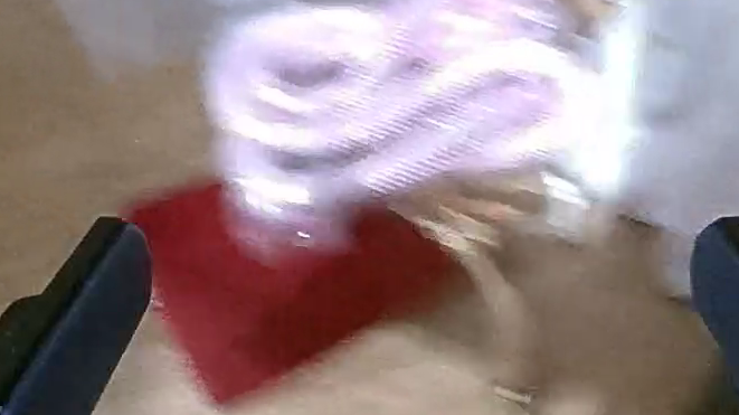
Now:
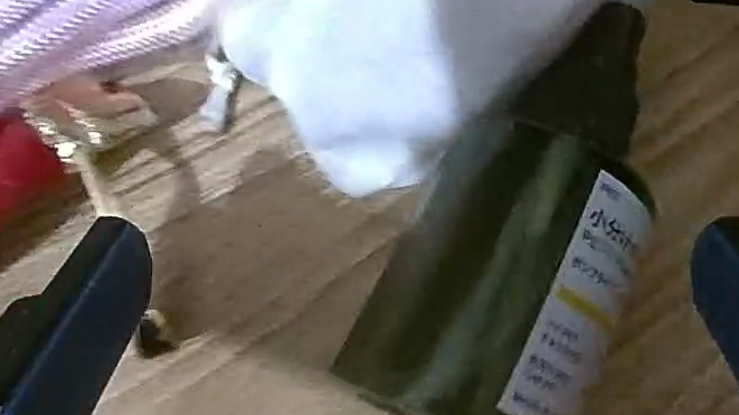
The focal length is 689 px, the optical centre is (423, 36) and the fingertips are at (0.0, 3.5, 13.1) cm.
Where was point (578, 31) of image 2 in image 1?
out of view
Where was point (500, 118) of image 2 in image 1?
out of view
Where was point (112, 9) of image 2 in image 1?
[484, 129]
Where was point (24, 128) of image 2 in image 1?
[401, 221]
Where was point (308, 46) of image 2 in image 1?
[673, 188]
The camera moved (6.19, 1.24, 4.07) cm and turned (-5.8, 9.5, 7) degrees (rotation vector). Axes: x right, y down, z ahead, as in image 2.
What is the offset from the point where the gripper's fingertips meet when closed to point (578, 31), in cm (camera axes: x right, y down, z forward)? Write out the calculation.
Match in image 1: out of view, so can't triangulate
Depth ~ 13.5 cm
Right of the camera = (x - centre x) * depth / focal length = (578 - 423) * 13.5 / 689 = 3.0 cm
Down from the camera = (y - centre y) * depth / focal length = (31 - 36) * 13.5 / 689 = -0.1 cm
From the fingertips = (right, down, depth) - fingertips = (3.0, -0.1, 13.5) - (0.0, 3.5, 13.1) = (3.0, -3.6, 0.4) cm
Would the fingertips close on that exact spot? no
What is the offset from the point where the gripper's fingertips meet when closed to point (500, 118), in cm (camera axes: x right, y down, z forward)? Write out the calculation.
Match in image 1: out of view, so can't triangulate
Depth ~ 12.2 cm
Right of the camera = (x - centre x) * depth / focal length = (500 - 423) * 12.2 / 689 = 1.4 cm
Down from the camera = (y - centre y) * depth / focal length = (118 - 36) * 12.2 / 689 = 1.5 cm
From the fingertips = (right, down, depth) - fingertips = (1.4, 1.5, 12.2) - (0.0, 3.5, 13.1) = (1.4, -2.0, -0.9) cm
Would the fingertips close on that exact spot? no
